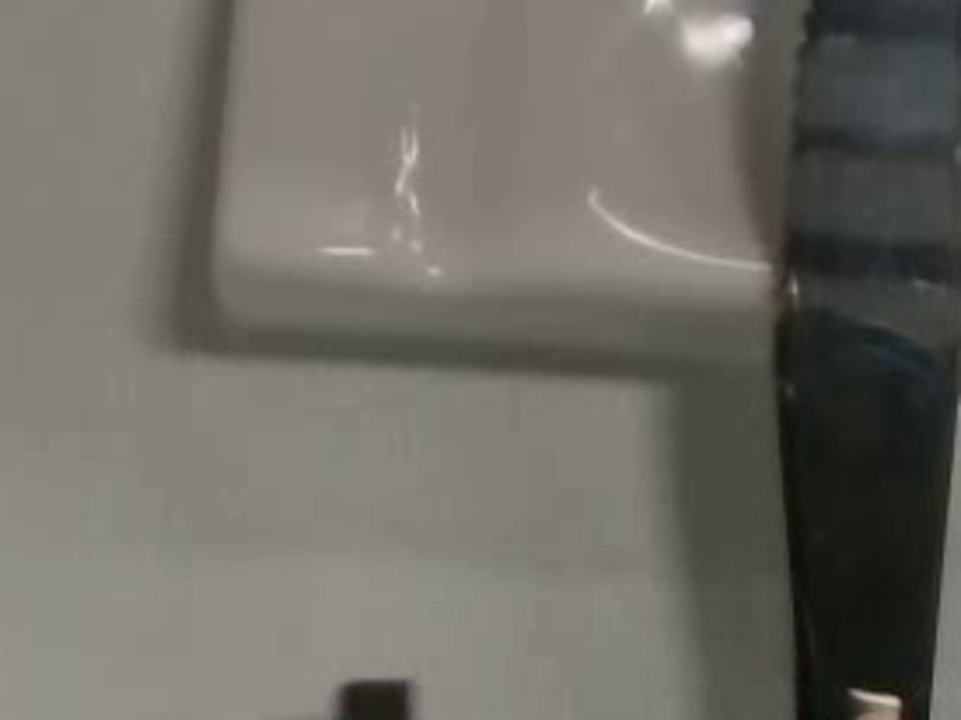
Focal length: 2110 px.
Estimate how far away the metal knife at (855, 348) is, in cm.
19.7
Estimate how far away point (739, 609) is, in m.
0.215
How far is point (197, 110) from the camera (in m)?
0.220
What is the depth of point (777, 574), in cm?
21.6
